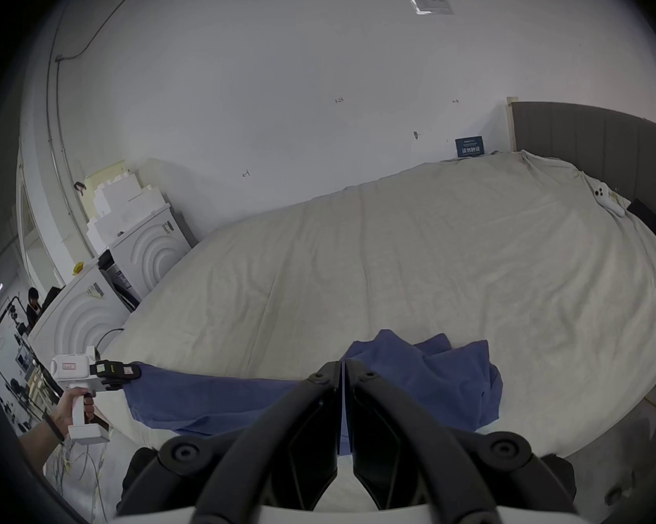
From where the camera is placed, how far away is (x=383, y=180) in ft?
3.260

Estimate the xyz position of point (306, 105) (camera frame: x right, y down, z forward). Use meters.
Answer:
(-0.127, -0.824, 0.973)

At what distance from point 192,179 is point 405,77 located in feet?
4.665

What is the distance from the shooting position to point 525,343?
0.202 metres

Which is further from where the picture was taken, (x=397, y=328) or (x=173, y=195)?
(x=173, y=195)

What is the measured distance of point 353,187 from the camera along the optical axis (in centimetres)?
105.4

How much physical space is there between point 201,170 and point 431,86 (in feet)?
4.713

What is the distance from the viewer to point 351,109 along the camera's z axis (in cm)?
96.7

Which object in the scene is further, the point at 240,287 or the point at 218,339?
the point at 240,287

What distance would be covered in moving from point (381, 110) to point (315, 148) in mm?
413

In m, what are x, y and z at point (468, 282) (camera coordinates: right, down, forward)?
(0.241, 0.035, 0.328)

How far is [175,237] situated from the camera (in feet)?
4.163

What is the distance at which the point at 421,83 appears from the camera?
2.711 ft

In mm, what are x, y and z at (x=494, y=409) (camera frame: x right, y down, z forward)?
(175, 161, 155)

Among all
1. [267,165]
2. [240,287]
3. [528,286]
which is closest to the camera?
[528,286]

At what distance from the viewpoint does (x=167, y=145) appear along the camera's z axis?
3.674 ft

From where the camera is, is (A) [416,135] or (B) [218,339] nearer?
(B) [218,339]

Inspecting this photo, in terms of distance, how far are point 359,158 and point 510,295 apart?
104.3 centimetres

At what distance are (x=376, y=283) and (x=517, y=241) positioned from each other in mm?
322

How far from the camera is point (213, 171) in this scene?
1.218 meters

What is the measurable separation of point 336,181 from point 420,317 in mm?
1029

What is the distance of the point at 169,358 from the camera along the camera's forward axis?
1.419 feet

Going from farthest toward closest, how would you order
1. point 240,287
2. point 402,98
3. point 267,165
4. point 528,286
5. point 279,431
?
point 267,165 > point 402,98 > point 240,287 > point 528,286 > point 279,431
